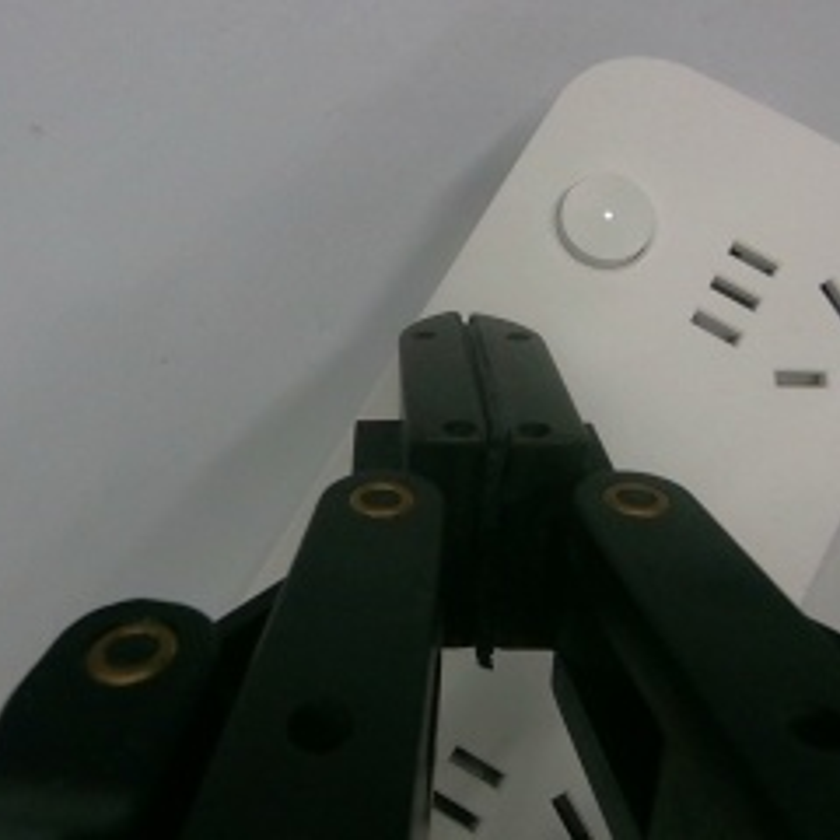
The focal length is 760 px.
- Let's figure out how wide the round white button is.
A. 30 millimetres B. 15 millimetres C. 61 millimetres
- B
- depth from camera for the power strip
A. 221 millimetres B. 118 millimetres
- B
- what is distance of the round white button to the camera
A. 117 millimetres B. 190 millimetres
- A
